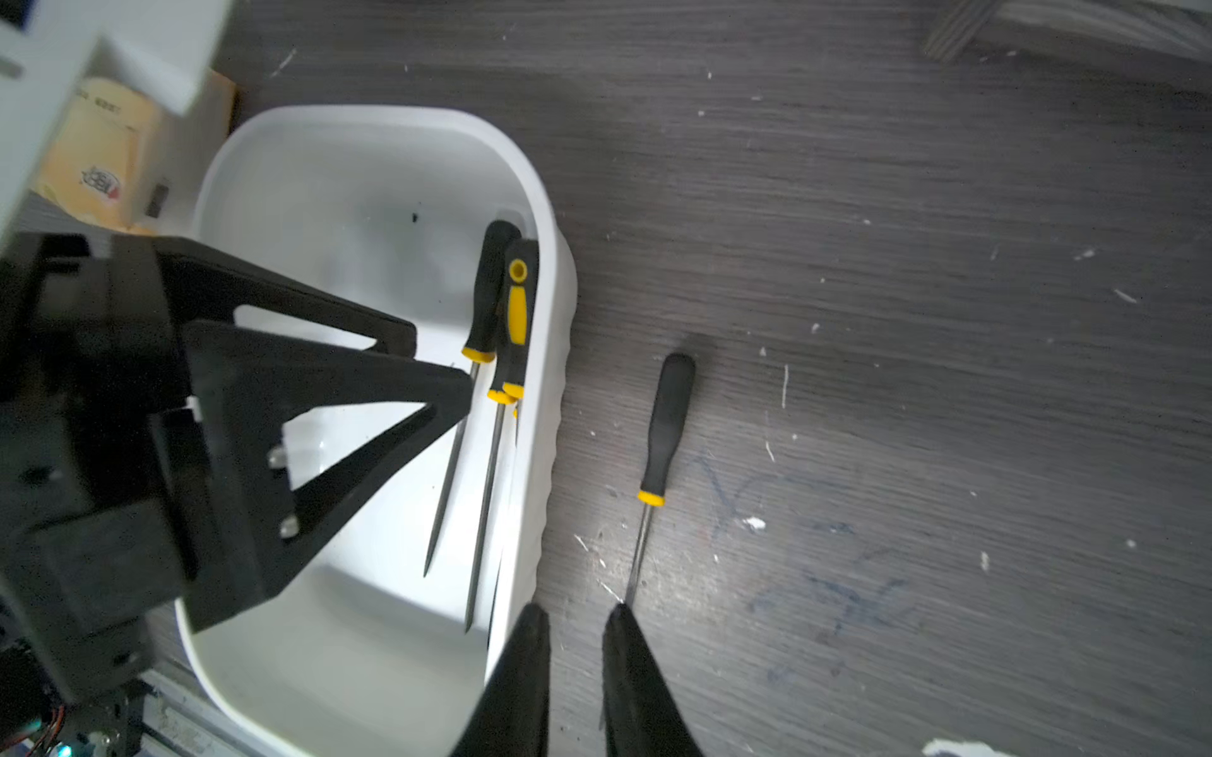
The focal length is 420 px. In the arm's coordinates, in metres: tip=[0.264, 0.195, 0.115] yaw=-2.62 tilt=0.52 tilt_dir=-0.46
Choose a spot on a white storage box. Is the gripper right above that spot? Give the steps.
White storage box: at (355, 198)
Where the gripper would land: (650, 502)
Error right in the image ≈ -0.137 m
Error up in the image ≈ 0.127 m
Image right, in the arm's axes = (cos(yaw), sin(yaw)) = (cos(-2.62), sin(-2.62)) = (-0.867, -0.498)
Image up, in the arm's axes = (-sin(yaw), cos(yaw)) = (0.498, -0.867)
Move = error right × image right + error up × image up = -0.137 × (-0.867, -0.498) + 0.127 × (0.498, -0.867) = (0.182, -0.042) m
New position = tip + move = (0.264, 0.195) + (0.182, -0.042) = (0.446, 0.153) m
Length of the move = √(0.182² + (-0.042)²) = 0.187 m
Lined up (within 0.02 m)? 0.187 ≥ 0.02, so no
